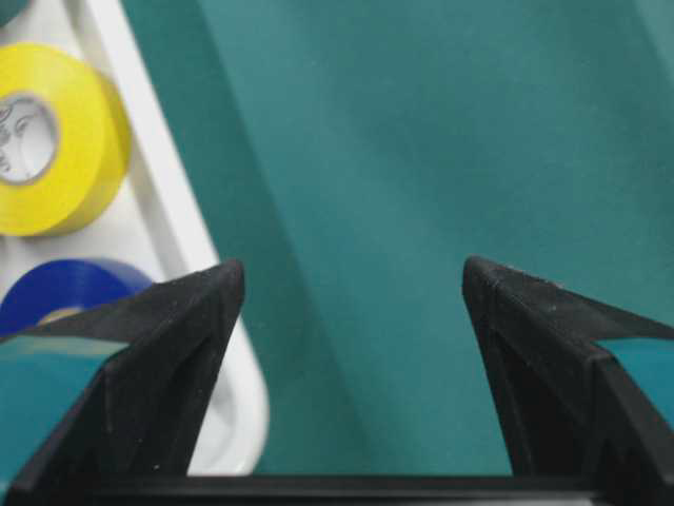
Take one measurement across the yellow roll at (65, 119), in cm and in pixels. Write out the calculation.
Physical size ≈ 6.8 cm
Edges: (65, 55), (65, 232)
Size in the image = 232 - 55 = 177 px
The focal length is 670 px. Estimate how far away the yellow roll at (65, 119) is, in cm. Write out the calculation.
Depth = focal length · physical size / size in the image = 670 · 6.8 / 177 = 25.7 cm
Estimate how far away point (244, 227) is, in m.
0.256
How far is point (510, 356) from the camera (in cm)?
13.8
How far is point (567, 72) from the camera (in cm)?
22.2
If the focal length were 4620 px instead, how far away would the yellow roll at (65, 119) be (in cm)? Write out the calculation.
Depth = focal length · physical size / size in the image = 4620 · 6.8 / 177 = 177.5 cm
